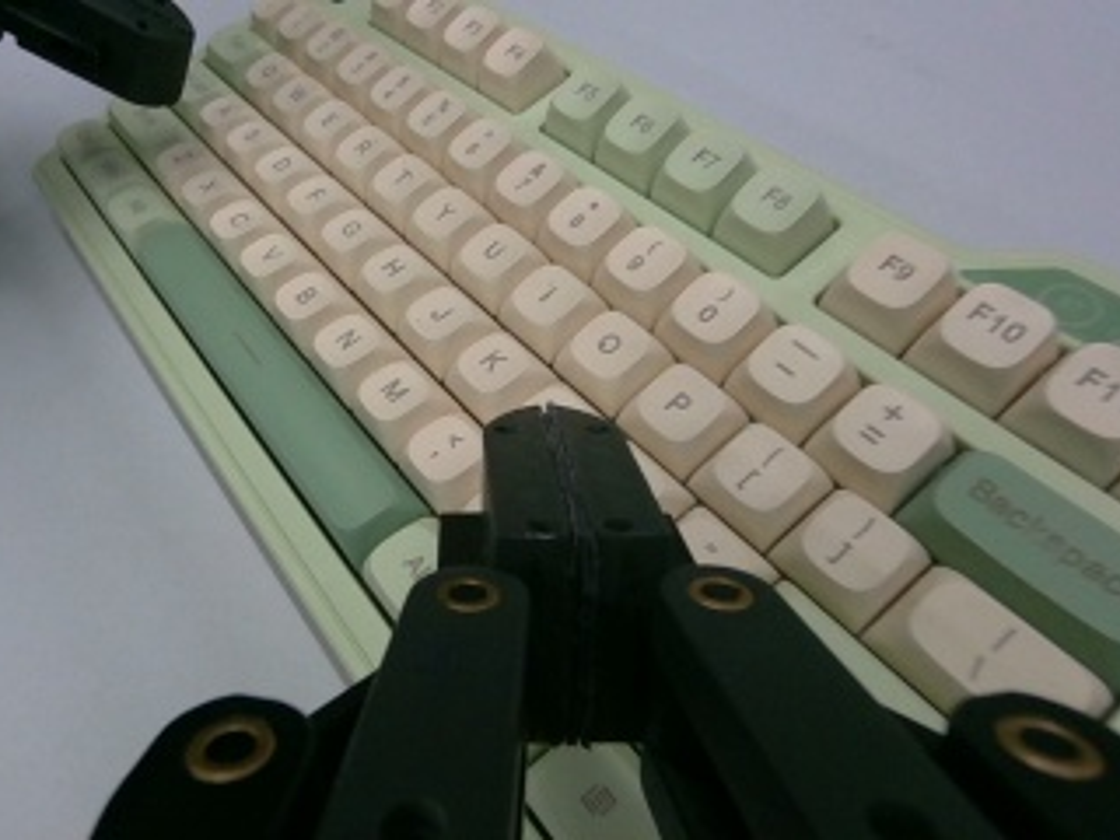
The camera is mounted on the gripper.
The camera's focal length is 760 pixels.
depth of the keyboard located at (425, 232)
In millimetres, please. 177 mm.
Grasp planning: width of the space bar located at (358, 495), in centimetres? 1.7 cm.
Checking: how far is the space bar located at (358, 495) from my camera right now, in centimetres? 14.4 cm.
